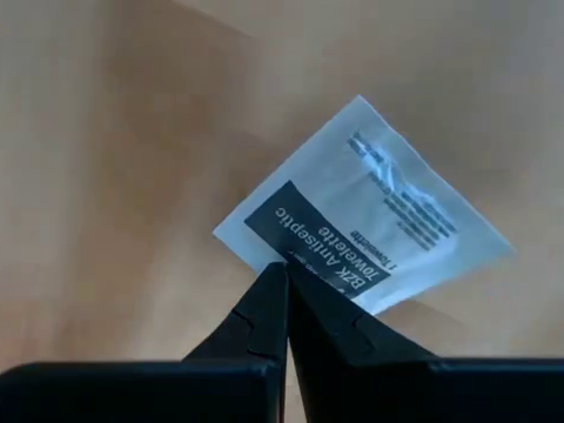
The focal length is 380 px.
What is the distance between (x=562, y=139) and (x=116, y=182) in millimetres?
109

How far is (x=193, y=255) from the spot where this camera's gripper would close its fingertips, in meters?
0.030

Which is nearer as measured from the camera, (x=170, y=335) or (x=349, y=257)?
(x=349, y=257)

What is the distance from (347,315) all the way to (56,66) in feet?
0.309

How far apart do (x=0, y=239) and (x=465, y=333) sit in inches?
5.98

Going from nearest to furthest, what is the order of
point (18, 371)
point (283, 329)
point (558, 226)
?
point (18, 371), point (283, 329), point (558, 226)

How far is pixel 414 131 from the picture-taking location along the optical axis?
87 mm

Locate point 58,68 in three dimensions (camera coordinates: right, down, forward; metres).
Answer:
(-0.059, -0.038, 0.095)

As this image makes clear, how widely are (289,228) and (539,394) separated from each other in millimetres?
64

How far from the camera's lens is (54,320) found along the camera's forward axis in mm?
139

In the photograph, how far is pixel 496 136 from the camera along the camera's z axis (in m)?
0.085

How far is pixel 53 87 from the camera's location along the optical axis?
0.097 m

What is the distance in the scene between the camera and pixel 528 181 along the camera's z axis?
8.7 centimetres

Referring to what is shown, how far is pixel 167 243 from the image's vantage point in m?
0.113

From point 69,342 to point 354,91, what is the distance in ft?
0.455

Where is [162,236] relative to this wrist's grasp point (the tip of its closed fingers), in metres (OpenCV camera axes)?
(-0.038, -0.011, 0.002)

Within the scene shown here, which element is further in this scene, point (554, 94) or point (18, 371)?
point (554, 94)

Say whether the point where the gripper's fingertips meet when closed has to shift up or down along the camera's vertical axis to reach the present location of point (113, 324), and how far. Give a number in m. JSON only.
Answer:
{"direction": "down", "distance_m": 0.023}

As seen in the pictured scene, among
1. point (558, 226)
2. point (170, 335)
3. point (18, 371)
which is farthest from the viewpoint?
point (170, 335)

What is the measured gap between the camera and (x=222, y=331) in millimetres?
66

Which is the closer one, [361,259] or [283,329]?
[283,329]

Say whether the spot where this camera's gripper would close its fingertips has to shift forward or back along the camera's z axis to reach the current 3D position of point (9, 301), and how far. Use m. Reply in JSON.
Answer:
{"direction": "forward", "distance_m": 0.029}

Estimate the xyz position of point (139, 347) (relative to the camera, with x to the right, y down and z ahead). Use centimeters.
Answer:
(-5.3, 5.0, 13.6)

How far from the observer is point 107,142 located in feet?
0.334

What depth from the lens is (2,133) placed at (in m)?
0.107

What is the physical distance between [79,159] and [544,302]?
13.0 centimetres

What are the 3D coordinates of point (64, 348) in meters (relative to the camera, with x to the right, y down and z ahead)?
(-0.087, 0.055, 0.145)
